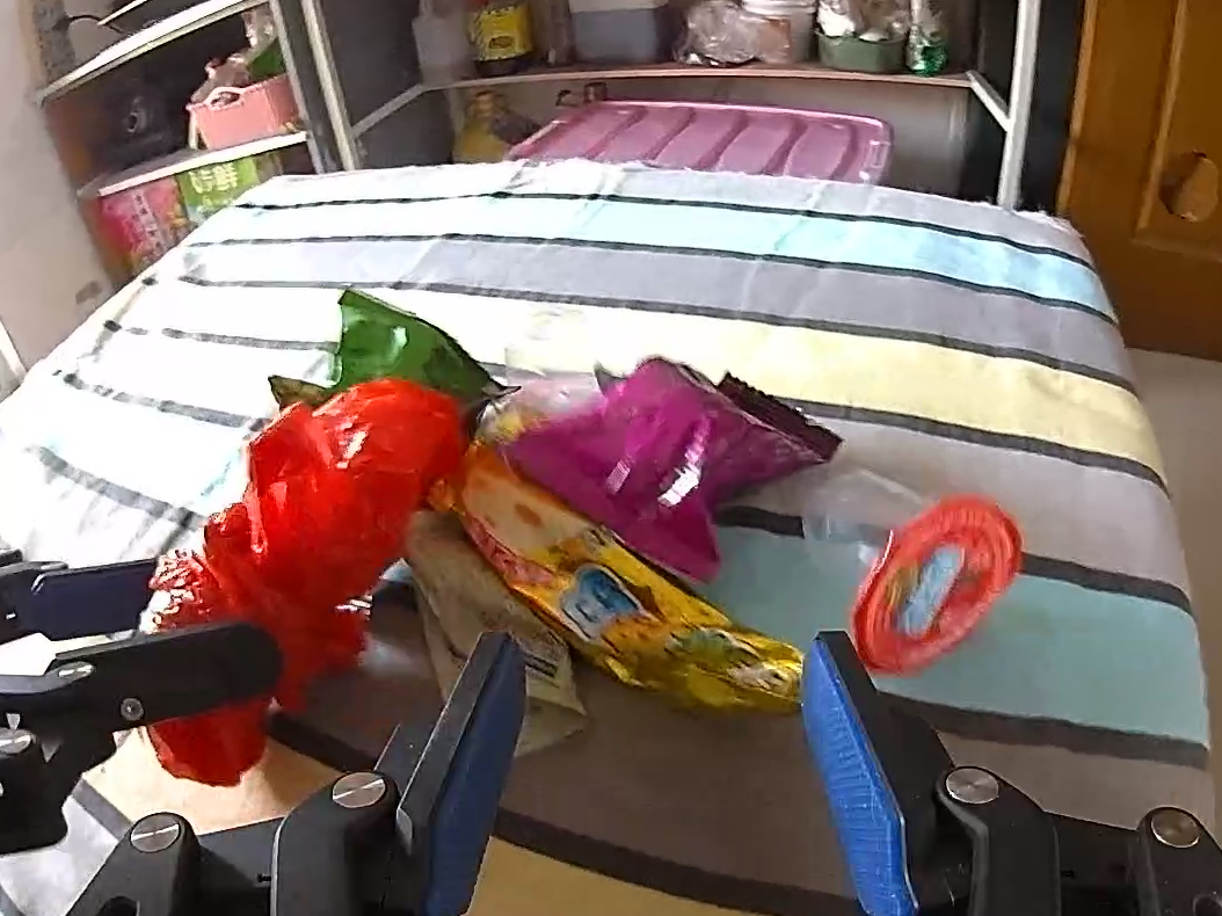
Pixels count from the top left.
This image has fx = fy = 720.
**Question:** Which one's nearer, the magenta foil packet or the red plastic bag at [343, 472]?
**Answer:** red plastic bag

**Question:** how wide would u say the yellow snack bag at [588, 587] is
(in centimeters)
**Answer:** 2.6

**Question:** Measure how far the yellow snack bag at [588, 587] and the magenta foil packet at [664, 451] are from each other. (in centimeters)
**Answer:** 3.8

